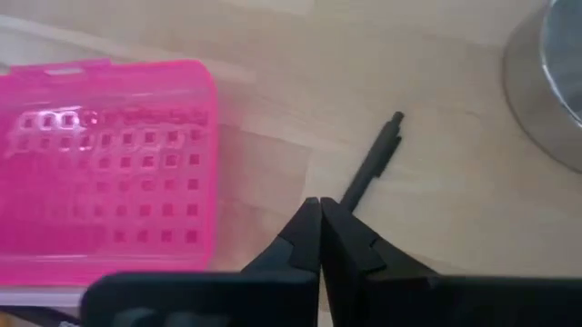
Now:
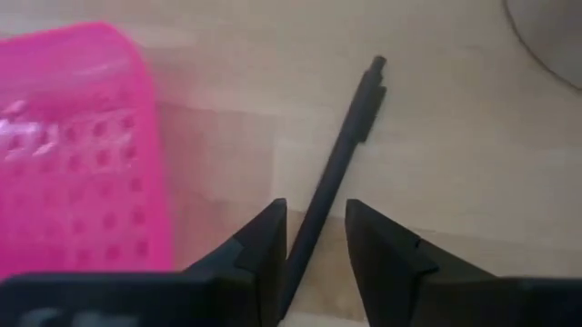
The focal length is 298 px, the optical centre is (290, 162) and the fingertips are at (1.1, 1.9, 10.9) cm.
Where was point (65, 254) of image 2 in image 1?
[128, 234]
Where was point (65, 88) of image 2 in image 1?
[151, 102]
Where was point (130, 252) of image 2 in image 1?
[182, 238]
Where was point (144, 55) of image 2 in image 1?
[217, 86]
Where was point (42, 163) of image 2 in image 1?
[123, 158]
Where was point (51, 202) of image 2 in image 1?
[124, 190]
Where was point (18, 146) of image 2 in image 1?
[108, 141]
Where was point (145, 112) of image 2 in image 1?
[211, 128]
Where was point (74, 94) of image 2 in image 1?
[157, 107]
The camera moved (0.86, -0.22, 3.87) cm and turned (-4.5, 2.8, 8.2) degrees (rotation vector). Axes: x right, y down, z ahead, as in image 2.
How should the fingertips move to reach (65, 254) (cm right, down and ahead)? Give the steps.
Match in image 1: (128, 234)
Lens distortion: small
With the camera's turn undone = (128, 234) rotated by (4.5, -2.8, -8.2) degrees = (122, 235)
Parallax in x = 122 − 65 = 57 px
Pixels from centre = 122 − 290 = -168 px
Depth = (focal length × move right − pixels from centre × move ahead) / parallax = (298 × 0.86 − (-168) × 3.87) / 57 = (256.28 − (-650.16)) / 57 = 906.44 / 57 = 15.9 cm
Right of the camera ≈ -12.2 cm
Down from the camera ≈ 5.0 cm
Offset = (right, down, depth) − fingertips = (-12.2, 5.0, 15.9) − (1.1, 1.9, 10.9) = (-13.3, 3.1, 5.0) cm
Between the fingers? no
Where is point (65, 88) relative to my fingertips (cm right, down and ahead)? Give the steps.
Match in image 1: (151, 102)
Lens distortion: small
With the camera's turn undone = (151, 102) rotated by (4.5, -2.8, -8.2) degrees = (121, 98)
Parallax in x = 121 − 65 = 56 px
Pixels from centre = 121 − 290 = -169 px
Depth = (focal length × move right − pixels from centre × move ahead) / parallax = (298 × 0.86 − (-169) × 3.87) / 56 = (256.28 − (-654.03)) / 56 = 910.31 / 56 = 16.3 cm
Right of the camera ≈ -12.5 cm
Down from the camera ≈ -4.1 cm
Offset = (right, down, depth) − fingertips = (-12.5, -4.1, 16.3) − (1.1, 1.9, 10.9) = (-13.6, -6.0, 5.4) cm
Between the fingers? no
